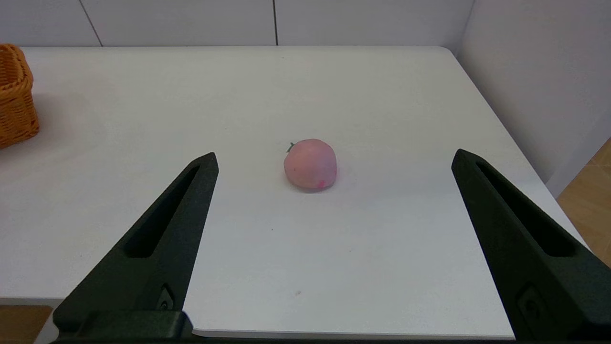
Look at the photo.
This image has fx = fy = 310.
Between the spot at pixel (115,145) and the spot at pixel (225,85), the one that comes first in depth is the spot at pixel (115,145).
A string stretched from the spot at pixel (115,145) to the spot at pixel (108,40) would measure 415 mm.
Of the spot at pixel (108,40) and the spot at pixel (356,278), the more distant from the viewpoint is the spot at pixel (108,40).
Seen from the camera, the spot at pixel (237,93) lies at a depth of 511 mm.
